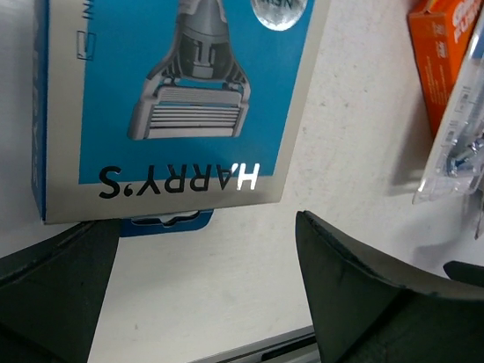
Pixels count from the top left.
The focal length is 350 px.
hey, quick one: if someone slid the orange pack over to the box at (173, 66), would it be getting closer to the camera or farther from it?
Answer:
closer
Which horizontal direction does the box at (173, 66) take toward the orange pack in this image, right or left?
Answer:
right
